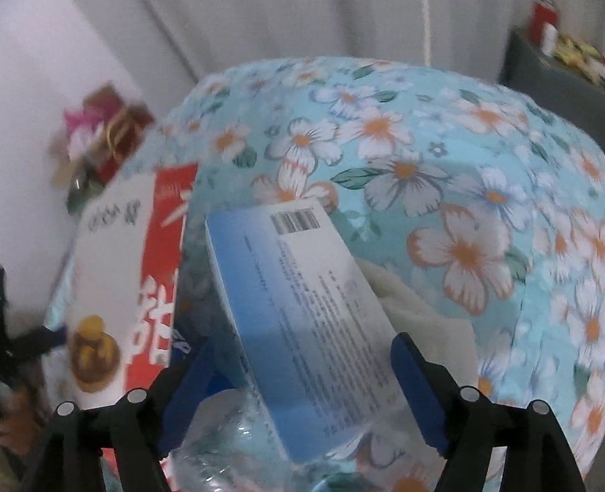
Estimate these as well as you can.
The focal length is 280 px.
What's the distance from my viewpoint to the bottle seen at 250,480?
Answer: 12.6cm
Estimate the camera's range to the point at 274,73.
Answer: 32.5cm
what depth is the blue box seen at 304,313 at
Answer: 10.9cm
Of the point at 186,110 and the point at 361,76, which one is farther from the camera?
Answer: the point at 186,110
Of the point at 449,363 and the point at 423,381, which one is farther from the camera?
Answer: the point at 449,363
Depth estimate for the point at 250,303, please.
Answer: 10.8cm
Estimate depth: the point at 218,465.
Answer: 13.4cm
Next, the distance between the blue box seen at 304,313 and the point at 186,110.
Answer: 37.0cm
